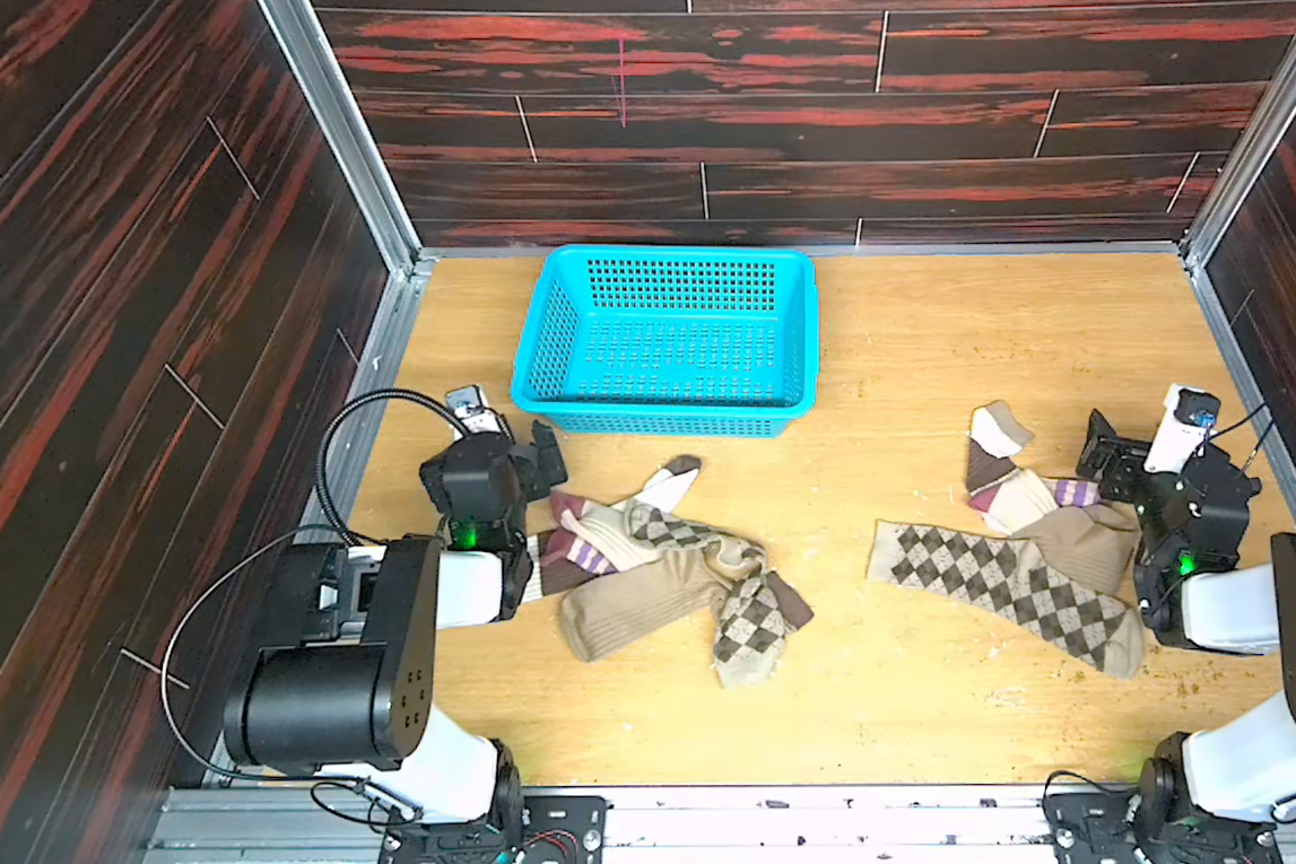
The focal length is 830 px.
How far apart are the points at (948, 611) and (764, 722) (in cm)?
22.7
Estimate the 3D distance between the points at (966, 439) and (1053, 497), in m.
0.129
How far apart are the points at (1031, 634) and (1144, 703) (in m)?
0.122
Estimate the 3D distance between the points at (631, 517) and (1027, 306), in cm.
62.0
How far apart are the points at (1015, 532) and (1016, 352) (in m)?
0.268
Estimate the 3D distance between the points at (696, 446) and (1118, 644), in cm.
51.1
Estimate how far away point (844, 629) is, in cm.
87.9
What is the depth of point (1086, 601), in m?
0.882
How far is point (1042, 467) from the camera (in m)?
1.005
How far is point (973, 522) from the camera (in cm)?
94.7
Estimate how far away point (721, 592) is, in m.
0.877
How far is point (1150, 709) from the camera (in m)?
0.830
